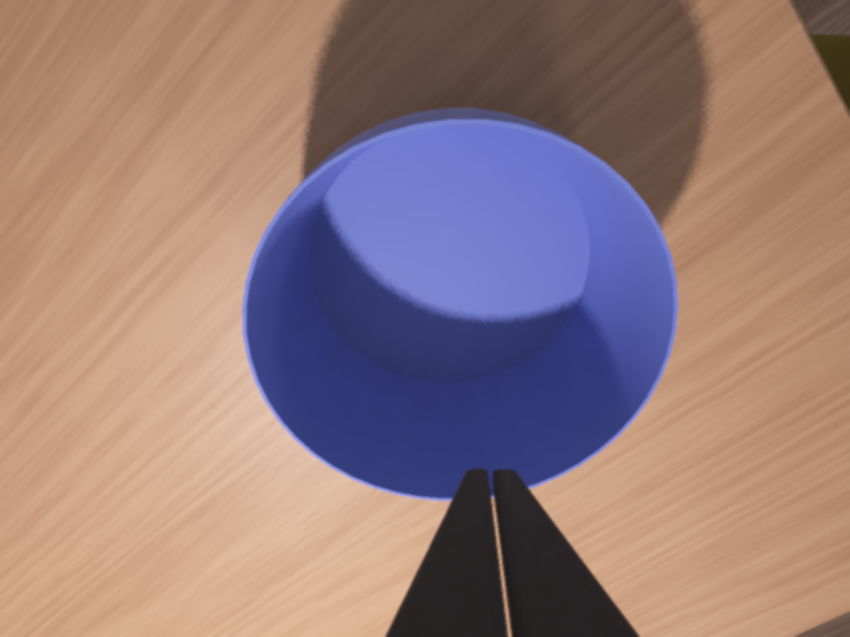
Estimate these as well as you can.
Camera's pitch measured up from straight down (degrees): 28
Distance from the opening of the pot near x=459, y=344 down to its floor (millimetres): 75
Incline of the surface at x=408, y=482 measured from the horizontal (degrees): 90
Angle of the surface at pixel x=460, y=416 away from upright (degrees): 12
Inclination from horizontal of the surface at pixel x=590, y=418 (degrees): 88
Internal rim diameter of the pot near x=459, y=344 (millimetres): 159
